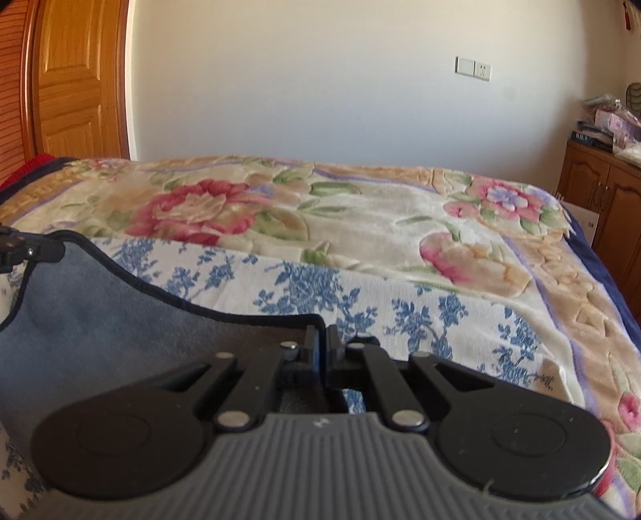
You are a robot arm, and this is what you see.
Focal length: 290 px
Between the surface at x=424, y=40 and the towel at pixel x=100, y=320, what's the distance in cm?
About 145.3 cm

What's the depth to the surface at x=533, y=54 in cm?
About 86.2 cm

Which is the more distant of the towel at pixel x=100, y=320 and the surface at x=424, y=40?
The surface at x=424, y=40

What's the distance to the surface at x=478, y=77 from the camera position in cm?
About 101.8 cm

How far away does the surface at x=148, y=228 sit from the point where this was shot in cm?
About 41.9 cm

please estimate depth for the surface at x=311, y=221
In cm, please.
About 44.9 cm

Less than 200 cm from the camera: is that where the surface at x=367, y=94 is? True or false?
True

